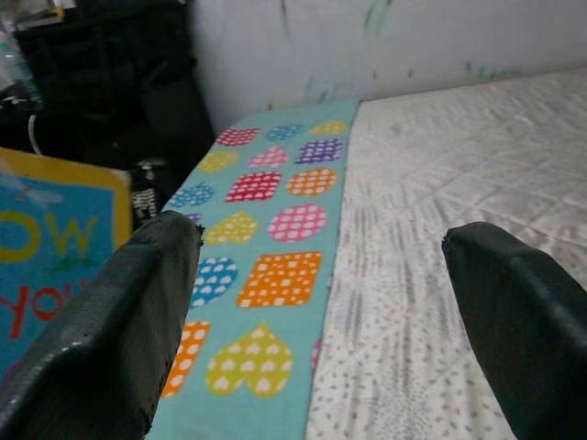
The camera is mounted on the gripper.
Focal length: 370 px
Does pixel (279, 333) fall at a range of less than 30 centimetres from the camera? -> no
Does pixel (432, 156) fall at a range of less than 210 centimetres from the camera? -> yes
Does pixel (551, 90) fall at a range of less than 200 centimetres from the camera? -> yes
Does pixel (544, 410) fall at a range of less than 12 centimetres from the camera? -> yes
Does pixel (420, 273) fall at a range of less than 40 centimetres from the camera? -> no
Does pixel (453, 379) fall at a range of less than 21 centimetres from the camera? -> no
